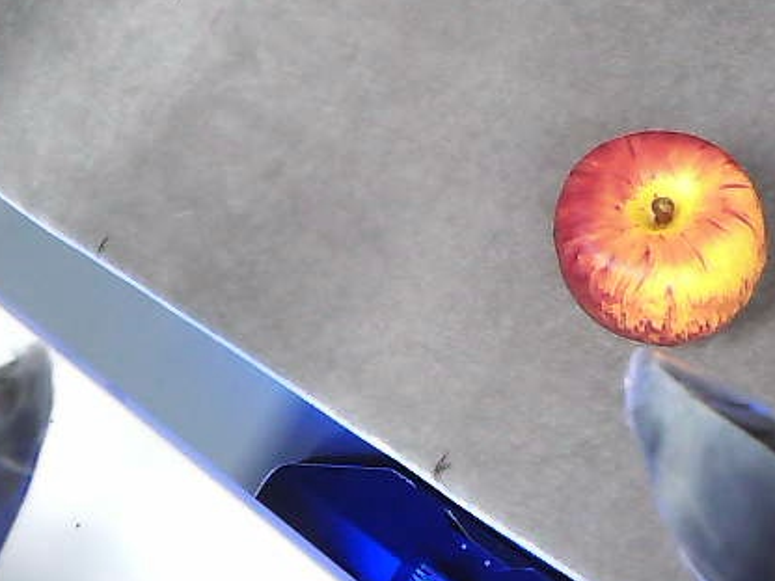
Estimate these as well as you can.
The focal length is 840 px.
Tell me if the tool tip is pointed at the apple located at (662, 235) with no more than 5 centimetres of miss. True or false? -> False.
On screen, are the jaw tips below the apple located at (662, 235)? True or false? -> True.
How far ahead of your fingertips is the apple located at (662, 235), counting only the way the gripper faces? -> 13.7 centimetres.
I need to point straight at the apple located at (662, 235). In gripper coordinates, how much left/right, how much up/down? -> Right 10.3 centimetres; down 3.4 centimetres.
